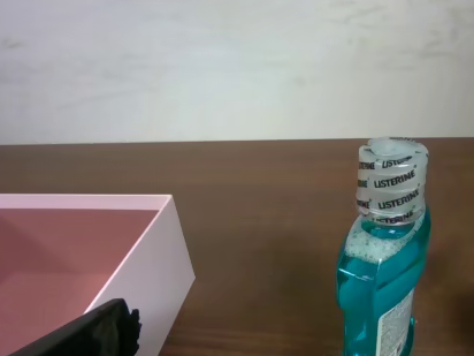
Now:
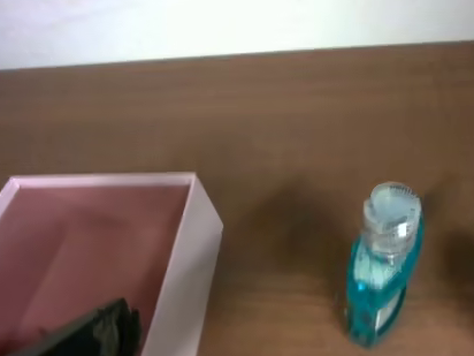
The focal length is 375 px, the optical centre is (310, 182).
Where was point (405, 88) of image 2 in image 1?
hidden
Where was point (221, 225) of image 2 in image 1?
[192, 274]
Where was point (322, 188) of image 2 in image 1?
[313, 246]
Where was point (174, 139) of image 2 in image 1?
hidden
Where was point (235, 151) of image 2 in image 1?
[221, 212]
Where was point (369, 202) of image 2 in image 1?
[366, 147]
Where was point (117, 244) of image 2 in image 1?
[63, 293]
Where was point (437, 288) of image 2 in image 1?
[454, 353]
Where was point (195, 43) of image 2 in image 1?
[198, 127]
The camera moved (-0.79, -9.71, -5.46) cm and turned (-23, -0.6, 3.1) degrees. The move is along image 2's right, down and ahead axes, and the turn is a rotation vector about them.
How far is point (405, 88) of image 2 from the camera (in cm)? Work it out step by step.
Match in image 1: hidden, so can't triangulate
Depth ≈ 52.8 cm
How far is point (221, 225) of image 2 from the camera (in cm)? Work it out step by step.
Match in image 1: (192, 274)
Lens distortion: small
Corrected for the turn = (192, 274) rotated by (23, 0.6, -3.1) degrees = (200, 127)
Parallax in y = 127 - 225 = -98 px
Pixels from centre = 127 - 182 = -55 px
Depth = (focal length × move down - pixels from centre × move ahead) / parallax = (375 × (-9.71) - (-55) × (-5.46)) / (-98) = (-3641.25 - 300.3) / (-98) = -3941.55 / (-98) = 40.2 cm
